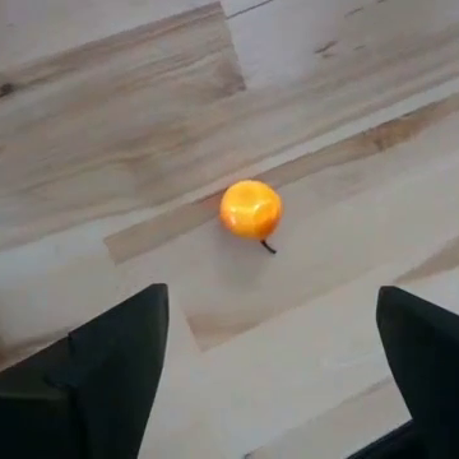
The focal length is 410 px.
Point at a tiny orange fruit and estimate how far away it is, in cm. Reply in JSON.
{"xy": [250, 211], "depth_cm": 20.6}
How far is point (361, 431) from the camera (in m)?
0.31
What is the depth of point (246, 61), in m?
0.21
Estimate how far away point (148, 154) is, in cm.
21.0
